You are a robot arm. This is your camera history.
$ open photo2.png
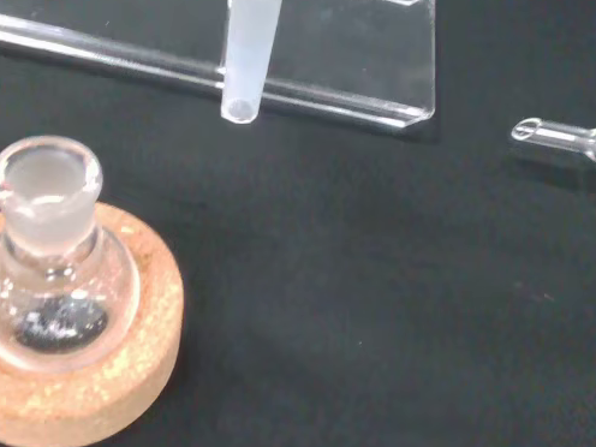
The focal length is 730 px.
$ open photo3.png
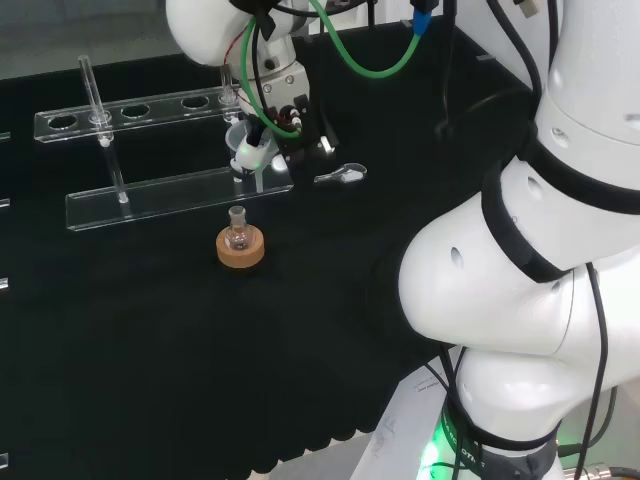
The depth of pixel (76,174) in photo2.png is 19.2 centimetres.
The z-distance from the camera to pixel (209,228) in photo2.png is 29.8 centimetres.
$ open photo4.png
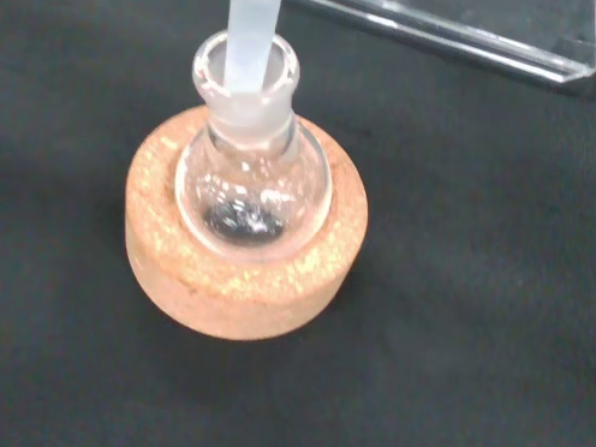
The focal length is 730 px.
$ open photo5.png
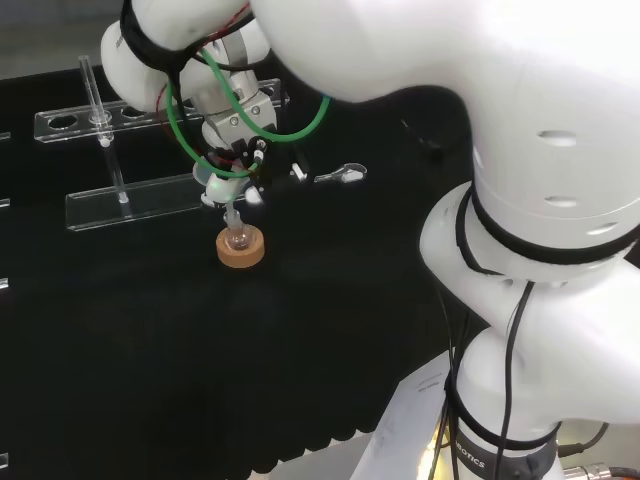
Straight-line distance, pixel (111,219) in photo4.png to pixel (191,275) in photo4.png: 5.3 centimetres.
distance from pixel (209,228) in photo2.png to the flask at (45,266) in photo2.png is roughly 9.7 centimetres
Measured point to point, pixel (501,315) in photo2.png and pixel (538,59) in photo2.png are 16.7 centimetres apart.
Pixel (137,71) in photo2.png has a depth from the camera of 33.6 centimetres.
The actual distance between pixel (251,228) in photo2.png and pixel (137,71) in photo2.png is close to 9.6 centimetres.
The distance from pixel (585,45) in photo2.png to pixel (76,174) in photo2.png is 32.5 centimetres.
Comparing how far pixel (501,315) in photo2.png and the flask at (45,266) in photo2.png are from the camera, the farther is pixel (501,315) in photo2.png.
